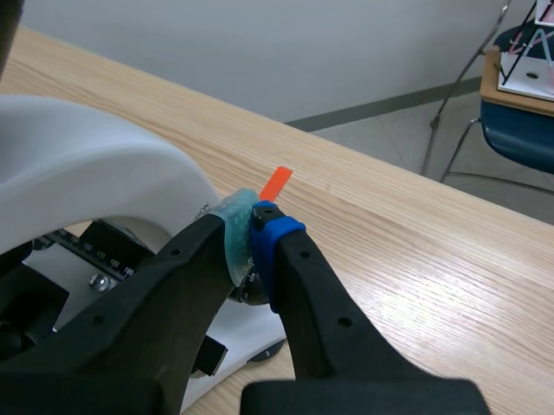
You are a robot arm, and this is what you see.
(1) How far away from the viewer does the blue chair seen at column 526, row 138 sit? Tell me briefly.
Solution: Roughly 815 mm from the viewpoint.
